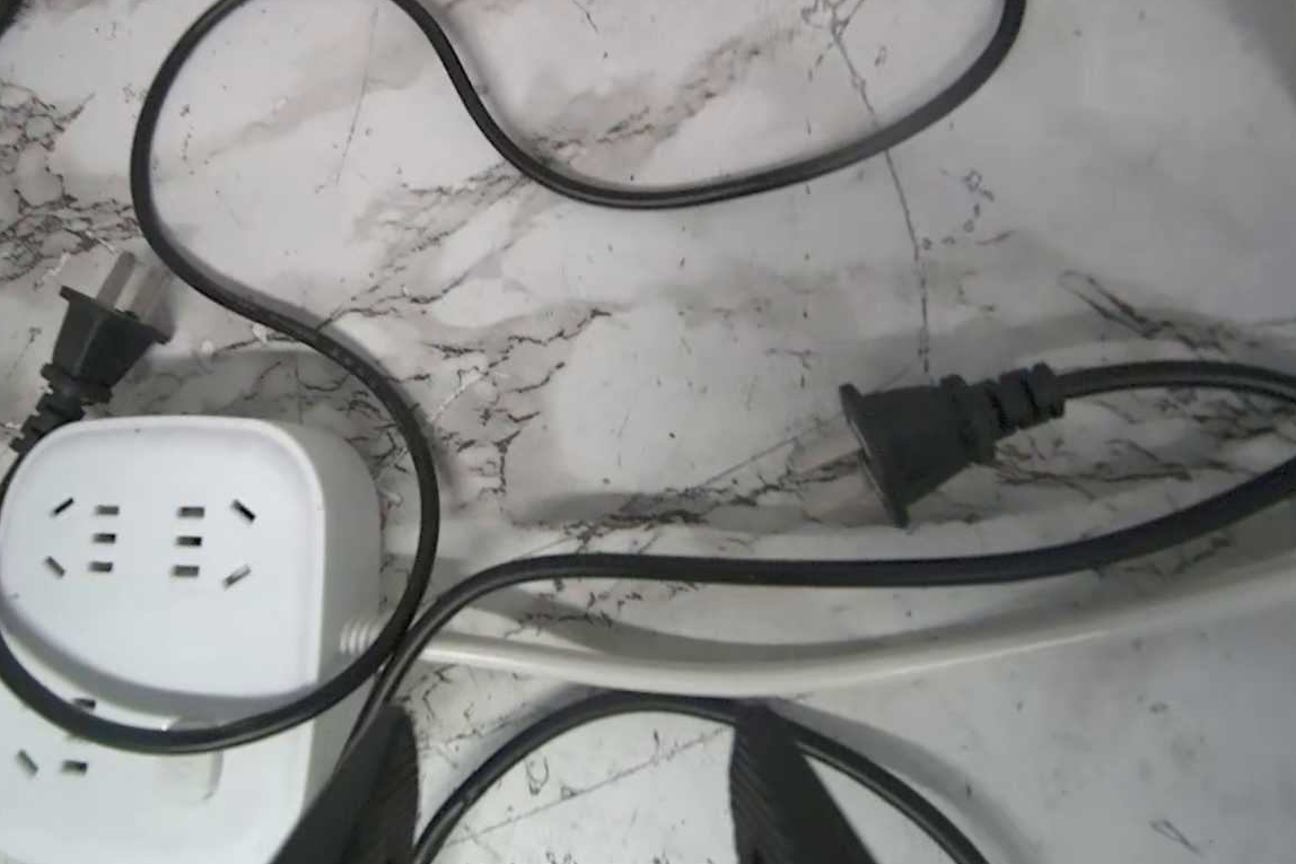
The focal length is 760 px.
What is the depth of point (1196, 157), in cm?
16.8
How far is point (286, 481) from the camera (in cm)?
17.9
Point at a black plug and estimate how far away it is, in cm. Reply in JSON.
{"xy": [931, 429], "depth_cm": 15.1}
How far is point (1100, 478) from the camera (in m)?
0.161
